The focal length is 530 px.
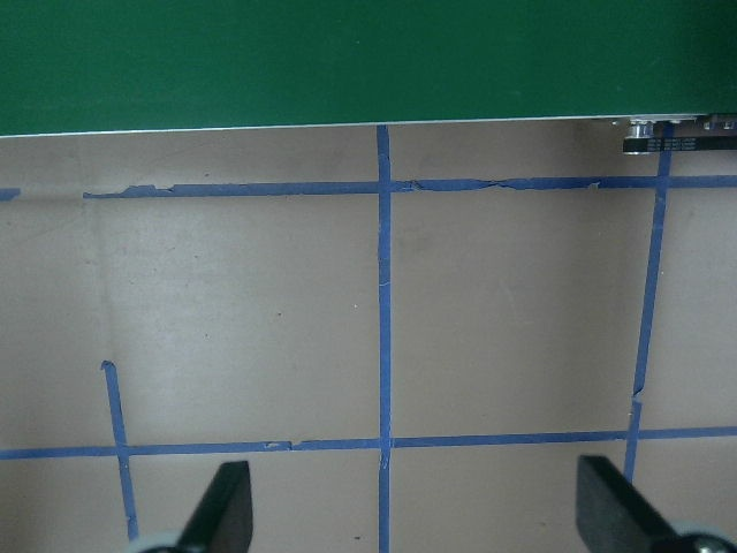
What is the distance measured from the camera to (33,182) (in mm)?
435

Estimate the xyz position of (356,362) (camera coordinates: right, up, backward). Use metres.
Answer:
(-0.017, -0.081, -0.481)

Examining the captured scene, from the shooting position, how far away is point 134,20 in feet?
1.138

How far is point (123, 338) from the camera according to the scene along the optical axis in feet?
1.539

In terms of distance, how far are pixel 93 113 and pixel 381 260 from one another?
0.240 meters

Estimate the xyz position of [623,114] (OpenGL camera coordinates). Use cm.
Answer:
(17.1, 10.9, -36.5)

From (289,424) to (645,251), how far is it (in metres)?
0.354

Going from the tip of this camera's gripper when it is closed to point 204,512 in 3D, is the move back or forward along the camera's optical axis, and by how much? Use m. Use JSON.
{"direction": "back", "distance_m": 0.042}

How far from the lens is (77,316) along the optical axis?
18.23 inches

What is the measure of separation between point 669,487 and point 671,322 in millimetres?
174

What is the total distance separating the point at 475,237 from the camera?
1.499 ft

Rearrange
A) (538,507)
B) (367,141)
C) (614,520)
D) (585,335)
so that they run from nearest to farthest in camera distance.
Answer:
(614,520)
(367,141)
(585,335)
(538,507)

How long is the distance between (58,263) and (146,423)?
0.163m

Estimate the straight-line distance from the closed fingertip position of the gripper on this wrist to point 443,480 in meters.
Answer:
0.383

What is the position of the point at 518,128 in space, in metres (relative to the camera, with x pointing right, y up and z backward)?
(0.117, 0.119, -0.436)

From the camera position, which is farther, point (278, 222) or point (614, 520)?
point (278, 222)

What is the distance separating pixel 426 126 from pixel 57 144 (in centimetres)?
30.0

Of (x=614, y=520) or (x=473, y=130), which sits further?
(x=473, y=130)

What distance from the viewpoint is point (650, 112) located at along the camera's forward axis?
365 millimetres

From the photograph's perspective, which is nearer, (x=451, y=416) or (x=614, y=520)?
(x=614, y=520)

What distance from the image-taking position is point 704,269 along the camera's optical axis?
46.9 cm

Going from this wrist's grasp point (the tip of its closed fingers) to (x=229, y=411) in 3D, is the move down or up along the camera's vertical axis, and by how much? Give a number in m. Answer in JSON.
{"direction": "down", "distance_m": 0.067}

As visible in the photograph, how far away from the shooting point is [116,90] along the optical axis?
1.160ft

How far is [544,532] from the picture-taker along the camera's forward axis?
0.529 m

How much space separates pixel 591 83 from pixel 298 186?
233 millimetres

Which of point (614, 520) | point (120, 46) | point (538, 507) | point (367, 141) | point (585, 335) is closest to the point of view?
point (614, 520)

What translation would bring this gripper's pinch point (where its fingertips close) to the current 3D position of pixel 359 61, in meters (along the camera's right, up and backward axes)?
(-0.021, 0.201, -0.195)
